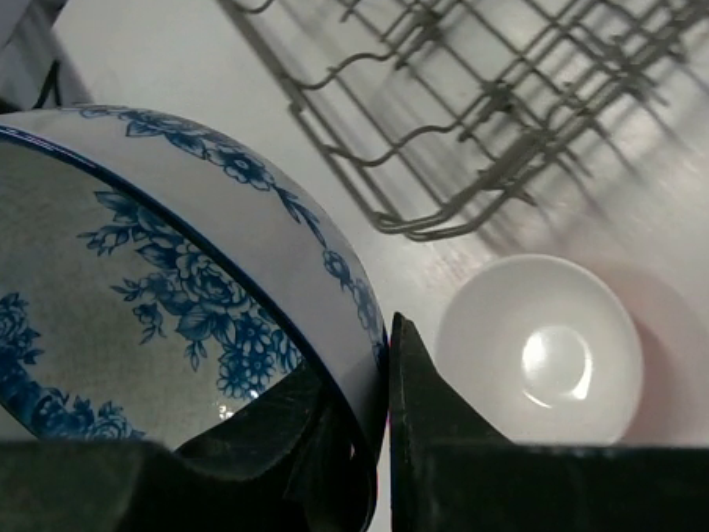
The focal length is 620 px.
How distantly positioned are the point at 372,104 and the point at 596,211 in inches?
7.54

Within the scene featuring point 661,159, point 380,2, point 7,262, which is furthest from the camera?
point 380,2

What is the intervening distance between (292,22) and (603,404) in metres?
0.39

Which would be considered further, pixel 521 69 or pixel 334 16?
pixel 334 16

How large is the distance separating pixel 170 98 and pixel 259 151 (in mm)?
141

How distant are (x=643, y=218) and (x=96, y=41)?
2.023 ft

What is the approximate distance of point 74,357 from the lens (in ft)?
0.56

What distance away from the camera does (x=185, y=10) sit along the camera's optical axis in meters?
0.61

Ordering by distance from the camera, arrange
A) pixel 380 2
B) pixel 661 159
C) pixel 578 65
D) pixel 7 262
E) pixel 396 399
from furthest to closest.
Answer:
pixel 380 2 → pixel 578 65 → pixel 661 159 → pixel 7 262 → pixel 396 399

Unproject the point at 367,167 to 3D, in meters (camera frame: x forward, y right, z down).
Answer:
(0.465, 0.011, -0.074)

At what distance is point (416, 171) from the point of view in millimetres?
439

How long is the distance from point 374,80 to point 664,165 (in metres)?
0.22

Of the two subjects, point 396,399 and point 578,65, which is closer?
point 396,399

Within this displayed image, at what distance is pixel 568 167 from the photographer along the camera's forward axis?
37.7 cm

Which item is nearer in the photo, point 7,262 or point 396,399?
point 396,399

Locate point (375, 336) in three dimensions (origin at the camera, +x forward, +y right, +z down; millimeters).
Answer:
(119, 4, 14)

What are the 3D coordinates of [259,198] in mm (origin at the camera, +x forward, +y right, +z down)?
(112, -17, -12)

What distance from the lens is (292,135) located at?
515 millimetres

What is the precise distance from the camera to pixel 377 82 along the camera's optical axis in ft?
1.54

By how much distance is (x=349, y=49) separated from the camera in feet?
1.60

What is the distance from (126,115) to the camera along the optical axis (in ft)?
0.38

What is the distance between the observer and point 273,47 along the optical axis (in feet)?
1.75

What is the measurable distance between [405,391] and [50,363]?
11.4 centimetres
